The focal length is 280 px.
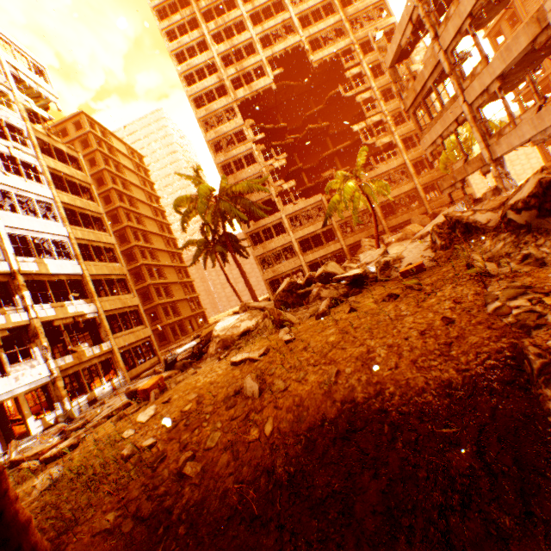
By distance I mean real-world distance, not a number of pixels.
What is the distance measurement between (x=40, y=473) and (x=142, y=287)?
3633 cm

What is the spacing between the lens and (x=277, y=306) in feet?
31.7

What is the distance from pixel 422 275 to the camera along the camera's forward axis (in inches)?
242

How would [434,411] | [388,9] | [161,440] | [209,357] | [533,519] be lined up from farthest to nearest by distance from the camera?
[388,9], [209,357], [161,440], [434,411], [533,519]

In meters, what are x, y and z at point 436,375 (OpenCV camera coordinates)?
(2.11, 1.32, 3.63)

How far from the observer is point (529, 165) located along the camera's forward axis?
7094cm

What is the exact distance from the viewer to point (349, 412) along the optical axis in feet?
12.5

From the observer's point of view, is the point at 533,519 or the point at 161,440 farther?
the point at 161,440

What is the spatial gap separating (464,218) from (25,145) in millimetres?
36228

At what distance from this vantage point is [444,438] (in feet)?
10.2

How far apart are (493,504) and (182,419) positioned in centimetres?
494

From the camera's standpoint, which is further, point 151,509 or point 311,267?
point 311,267

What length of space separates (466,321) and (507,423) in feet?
5.18

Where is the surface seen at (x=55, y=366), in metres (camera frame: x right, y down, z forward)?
(-12.21, 5.04, 15.30)

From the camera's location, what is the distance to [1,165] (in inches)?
689

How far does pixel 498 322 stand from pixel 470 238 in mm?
3305

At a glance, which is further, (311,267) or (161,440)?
(311,267)

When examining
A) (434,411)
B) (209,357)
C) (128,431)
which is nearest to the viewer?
(434,411)

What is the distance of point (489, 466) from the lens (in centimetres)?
280

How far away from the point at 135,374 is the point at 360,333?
21.4 m

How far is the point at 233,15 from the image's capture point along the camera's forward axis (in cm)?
3275

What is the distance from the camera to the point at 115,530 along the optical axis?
3848mm

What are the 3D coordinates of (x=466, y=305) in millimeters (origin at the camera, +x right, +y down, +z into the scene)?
(3072, 478, 4438)
